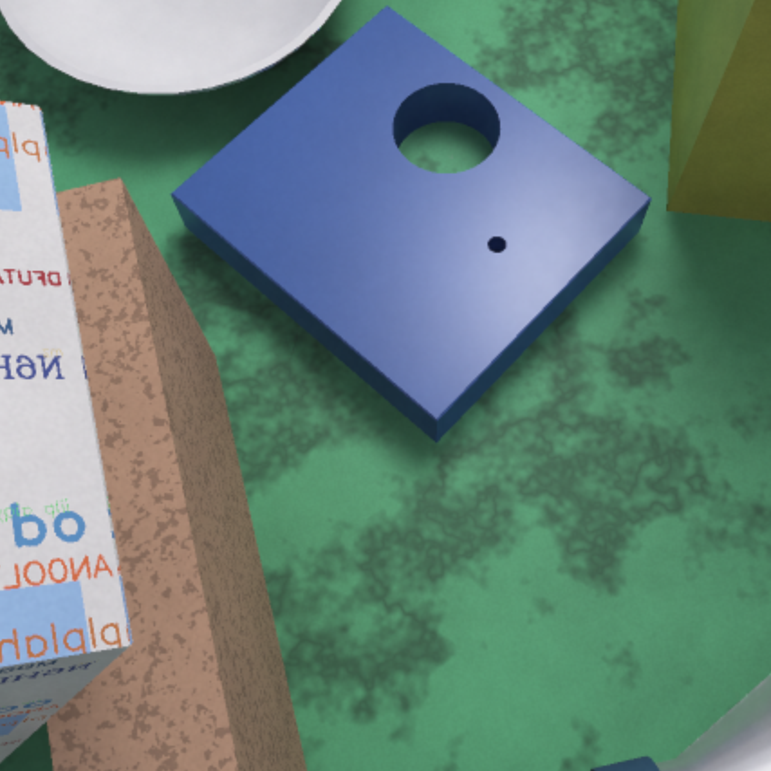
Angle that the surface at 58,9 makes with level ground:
37 degrees
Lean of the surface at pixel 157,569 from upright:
90 degrees
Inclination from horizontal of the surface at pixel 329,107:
0 degrees
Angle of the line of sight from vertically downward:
22 degrees
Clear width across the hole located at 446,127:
3 cm
